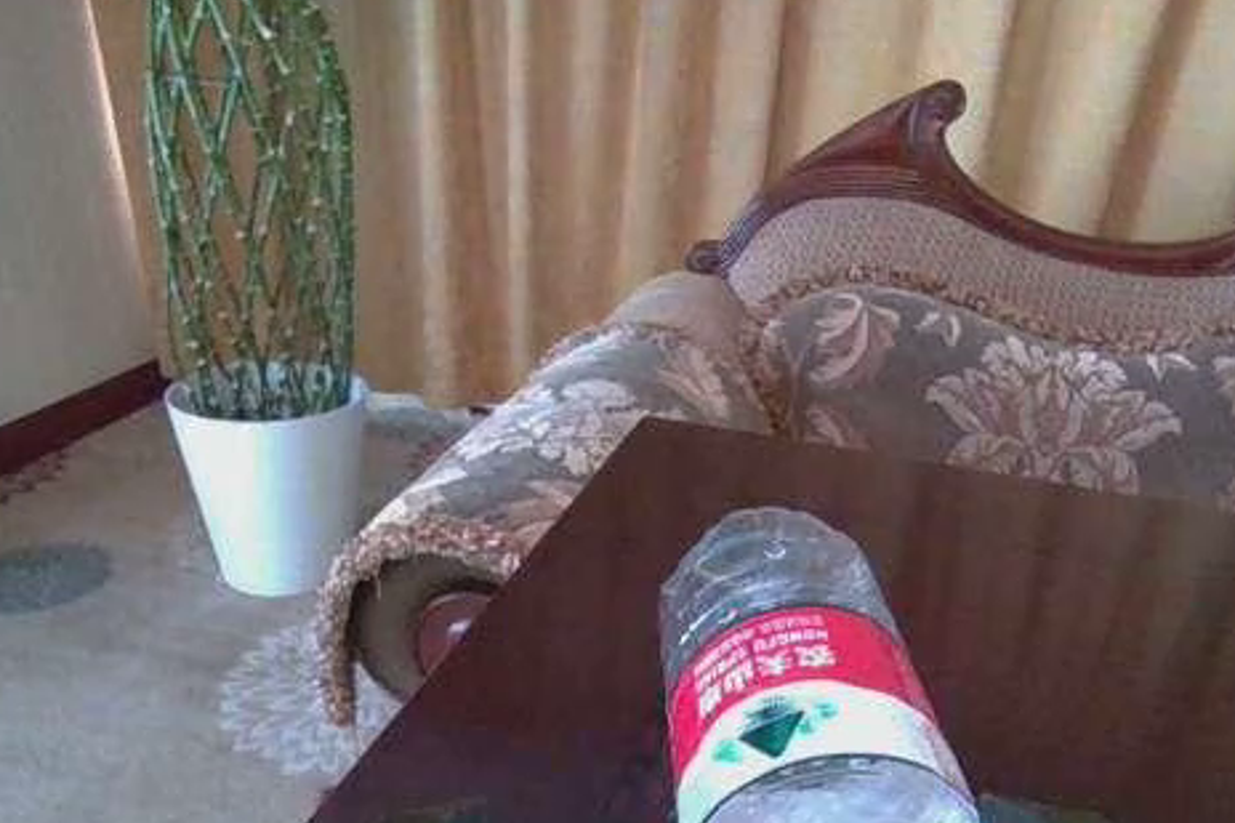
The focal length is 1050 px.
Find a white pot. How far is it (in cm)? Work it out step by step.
Location: (272, 480)
Edges: (195, 491), (357, 486)
Apparent size = √((357 − 195)² + (491 − 486)²) = 162 px
Actual size ≈ 26.6 cm
Distance from the camera = focal length × actual size / apparent size = 1050 × 26.6 / 162 = 172.4 cm
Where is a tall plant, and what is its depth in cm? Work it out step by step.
Location: (248, 126)
Edges: (153, 171), (350, 165)
Apparent size = √((350 − 153)² + (171 − 165)²) = 197 px
Actual size ≈ 28.7 cm
Distance from the camera = focal length × actual size / apparent size = 1050 × 28.7 / 197 = 153.0 cm
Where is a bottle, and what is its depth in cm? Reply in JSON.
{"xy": [775, 579], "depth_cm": 27.6}
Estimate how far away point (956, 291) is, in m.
1.41
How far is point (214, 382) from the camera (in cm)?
175.2
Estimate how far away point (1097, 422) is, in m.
1.34
